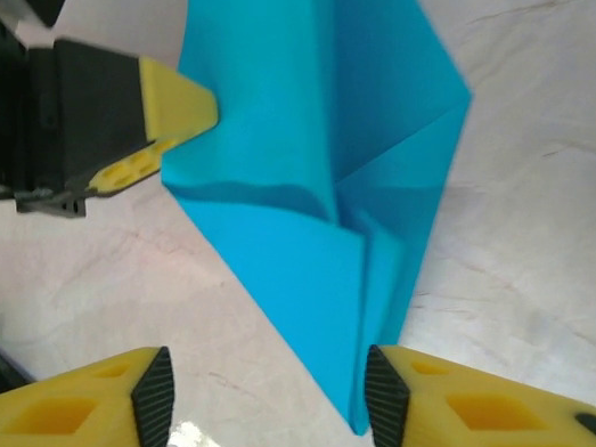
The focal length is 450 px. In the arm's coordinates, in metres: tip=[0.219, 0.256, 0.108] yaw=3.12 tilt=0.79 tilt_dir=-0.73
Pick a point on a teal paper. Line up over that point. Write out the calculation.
Teal paper: at (301, 130)
Spot straight below the gripper: (424, 294)
Gap right in the picture ≈ -0.045 m
Gap up in the picture ≈ 0.067 m
Picture right, in the arm's axes = (cos(yaw), sin(yaw)) = (cos(3.12), sin(3.12)) = (-1.000, 0.022)
Picture up, in the arm's axes = (-sin(yaw), cos(yaw)) = (-0.022, -1.000)
Move = gap right × picture right + gap up × picture up = -0.045 × (-1.000, 0.022) + 0.067 × (-0.022, -1.000) = (0.044, -0.068) m
Target = tip + move = (0.219, 0.256) + (0.044, -0.068) = (0.263, 0.188) m
Distance to move = √(0.044² + (-0.068)²) = 0.081 m
Lined up to begin with (within 0.02 m)? 0.081 ≥ 0.02, so no
